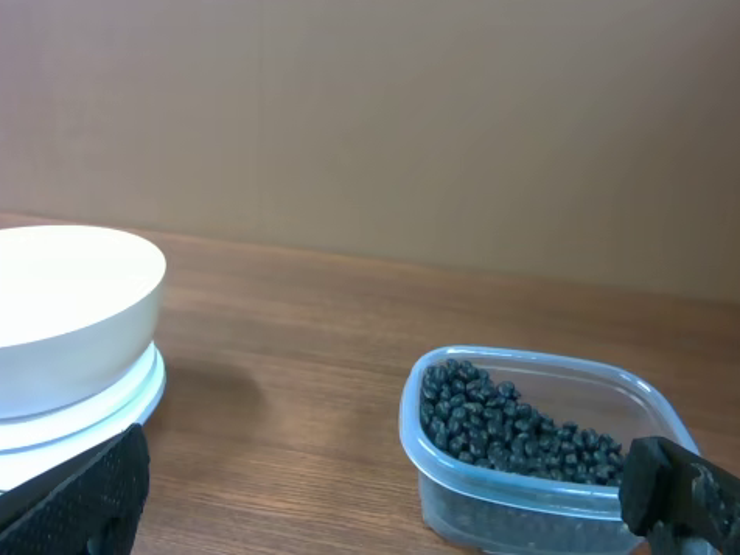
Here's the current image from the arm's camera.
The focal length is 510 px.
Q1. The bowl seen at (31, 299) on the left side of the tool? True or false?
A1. True

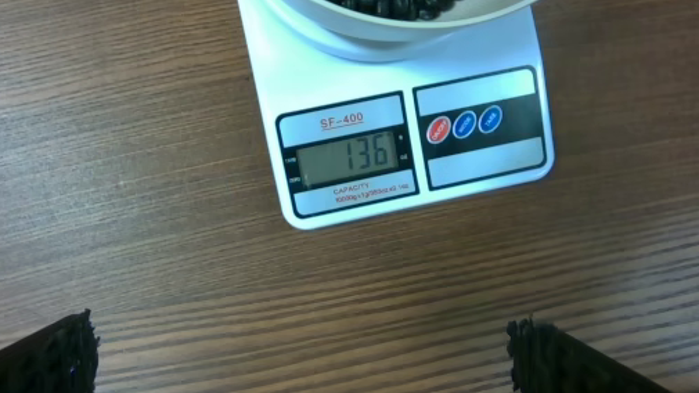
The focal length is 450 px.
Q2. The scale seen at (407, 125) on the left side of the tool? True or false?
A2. False

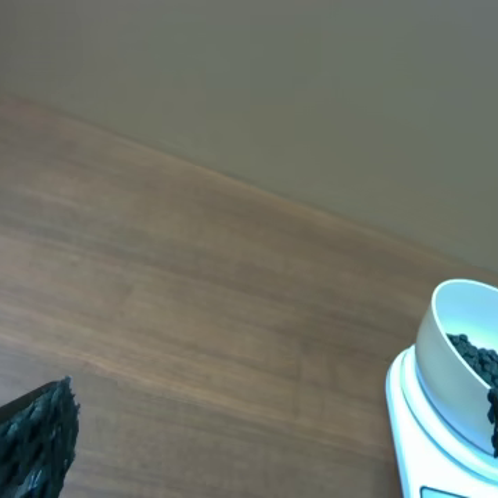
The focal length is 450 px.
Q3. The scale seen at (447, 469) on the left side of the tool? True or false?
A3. False

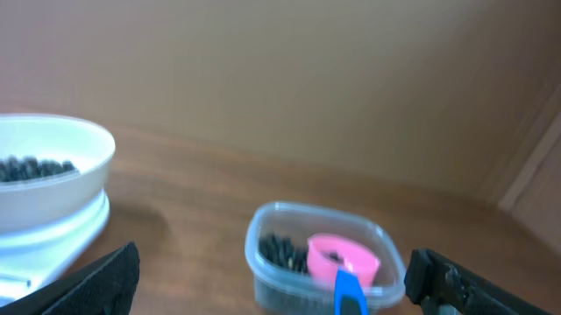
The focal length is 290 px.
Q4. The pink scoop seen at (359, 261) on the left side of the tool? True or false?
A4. False

